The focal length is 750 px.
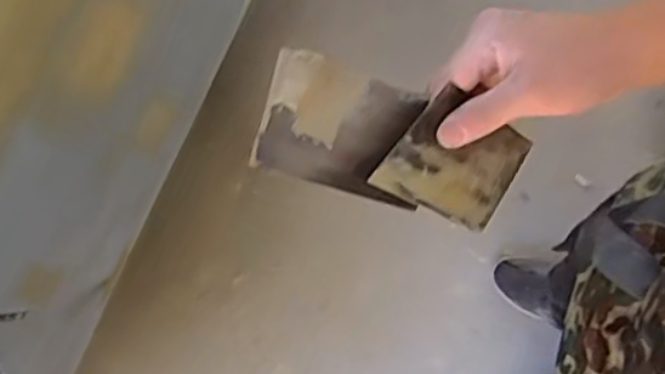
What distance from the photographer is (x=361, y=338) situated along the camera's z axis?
4.594ft

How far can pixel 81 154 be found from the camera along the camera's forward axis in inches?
39.78

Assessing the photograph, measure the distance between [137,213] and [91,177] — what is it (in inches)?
5.69

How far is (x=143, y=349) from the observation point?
4.917 ft

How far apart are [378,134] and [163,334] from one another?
3.762 feet

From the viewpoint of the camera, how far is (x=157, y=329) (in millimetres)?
1498

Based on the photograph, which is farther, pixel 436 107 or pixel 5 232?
pixel 5 232

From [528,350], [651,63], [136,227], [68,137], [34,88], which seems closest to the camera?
[651,63]

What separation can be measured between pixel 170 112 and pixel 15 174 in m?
0.314

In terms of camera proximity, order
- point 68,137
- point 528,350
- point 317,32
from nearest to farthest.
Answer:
point 68,137 → point 528,350 → point 317,32

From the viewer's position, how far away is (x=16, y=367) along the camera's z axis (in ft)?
3.513

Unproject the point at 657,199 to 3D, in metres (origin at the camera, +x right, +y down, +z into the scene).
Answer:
(0.235, 0.009, 0.546)

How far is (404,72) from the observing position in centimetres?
157.7

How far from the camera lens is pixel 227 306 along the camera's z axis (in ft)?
4.833

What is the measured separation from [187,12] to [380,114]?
71.5 cm

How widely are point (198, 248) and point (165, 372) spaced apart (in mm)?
263

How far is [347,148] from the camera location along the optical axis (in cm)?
46.4

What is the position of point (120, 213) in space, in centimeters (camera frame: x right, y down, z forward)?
(-32.3, 4.0, 113.2)

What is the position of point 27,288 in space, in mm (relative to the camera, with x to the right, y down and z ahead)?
(-393, 131, 951)

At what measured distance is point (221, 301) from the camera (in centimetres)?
147.5

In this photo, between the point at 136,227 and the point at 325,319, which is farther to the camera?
the point at 325,319

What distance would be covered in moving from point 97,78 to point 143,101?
0.117 metres

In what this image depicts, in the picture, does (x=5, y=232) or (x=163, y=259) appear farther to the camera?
(x=163, y=259)
